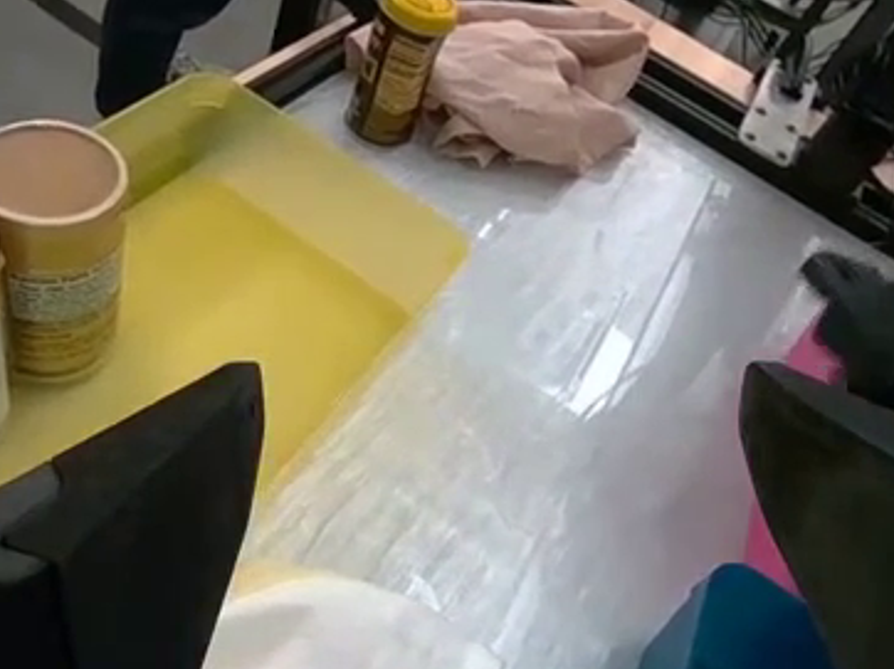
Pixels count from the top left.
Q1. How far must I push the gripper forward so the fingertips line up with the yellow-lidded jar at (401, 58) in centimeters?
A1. 42.6

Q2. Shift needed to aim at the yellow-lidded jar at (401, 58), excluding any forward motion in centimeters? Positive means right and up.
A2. -3.5, +0.5

